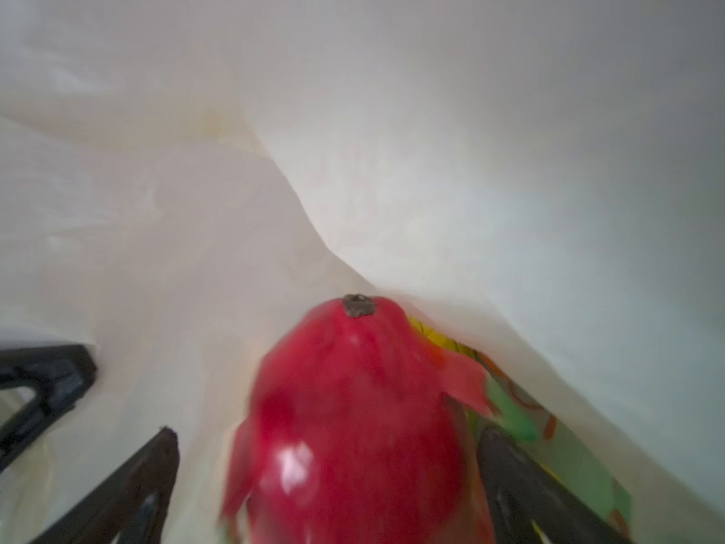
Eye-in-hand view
When pixel x=545, y=490 and pixel x=480, y=448 are compared by distance to the camera, the closer is pixel x=545, y=490.
Between pixel x=551, y=516 and pixel x=493, y=451, the object deeper in the scene is pixel x=493, y=451.
The z-distance from the camera to pixel x=563, y=489 is 74 mm.
Pixel x=493, y=451 and pixel x=480, y=448 sit about 7 mm from each other.
The distance between the lens and pixel x=474, y=424 is 103 mm.
In this image, the depth of pixel x=607, y=512 is roughly 122 mm.
